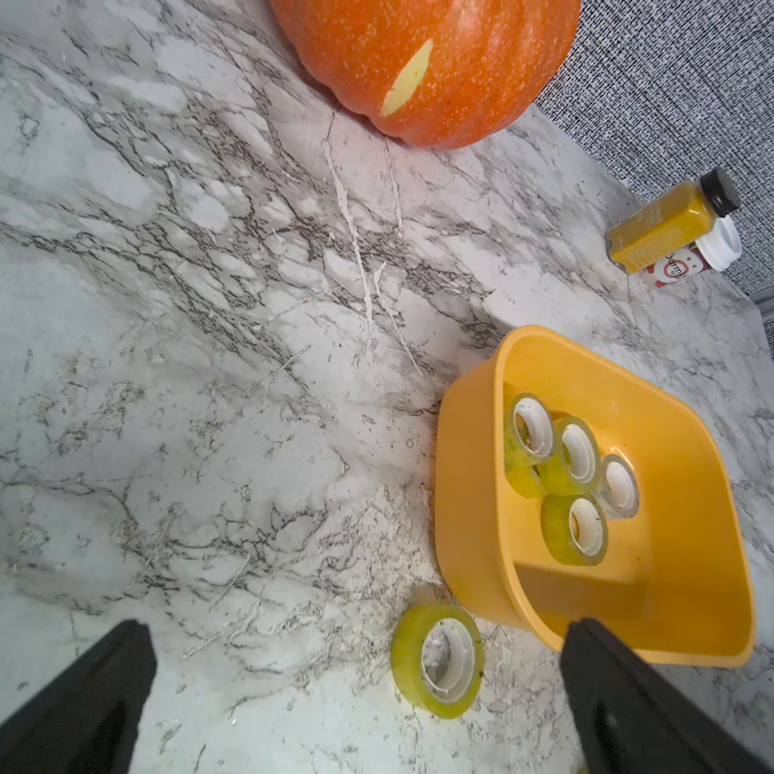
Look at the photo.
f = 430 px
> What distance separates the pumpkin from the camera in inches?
9.7 inches
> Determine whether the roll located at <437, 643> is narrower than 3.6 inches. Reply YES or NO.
YES
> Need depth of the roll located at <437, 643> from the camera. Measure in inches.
8.9 inches
